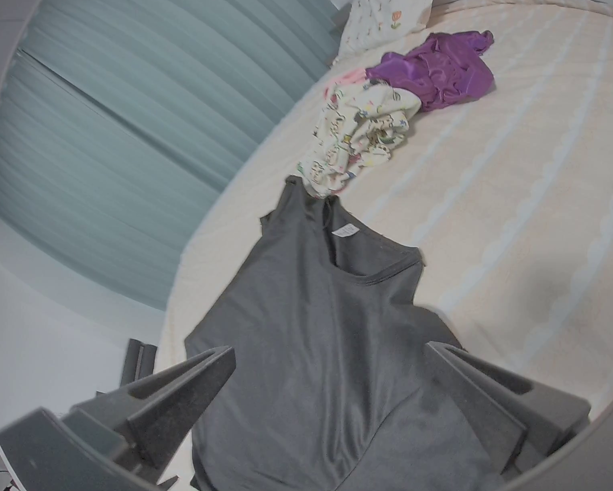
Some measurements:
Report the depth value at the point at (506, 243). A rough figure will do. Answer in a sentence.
The z-distance from the camera to the point at (506, 243) is 137 millimetres.

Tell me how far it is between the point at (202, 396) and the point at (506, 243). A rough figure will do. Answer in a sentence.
The direct distance between the point at (202, 396) and the point at (506, 243) works out to 237 millimetres.

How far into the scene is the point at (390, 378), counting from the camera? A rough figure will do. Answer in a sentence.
The camera depth at the point at (390, 378) is 154 millimetres.

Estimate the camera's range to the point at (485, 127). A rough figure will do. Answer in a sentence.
Relative to the camera, the point at (485, 127) sits at a depth of 190 millimetres.

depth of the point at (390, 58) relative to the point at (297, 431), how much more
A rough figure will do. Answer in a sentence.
The point at (390, 58) is more remote from the camera than the point at (297, 431) by 70 millimetres.

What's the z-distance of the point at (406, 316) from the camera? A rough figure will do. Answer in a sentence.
The depth of the point at (406, 316) is 162 millimetres.

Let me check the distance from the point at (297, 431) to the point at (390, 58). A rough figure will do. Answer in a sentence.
distance from the point at (297, 431) to the point at (390, 58) is roughly 561 millimetres

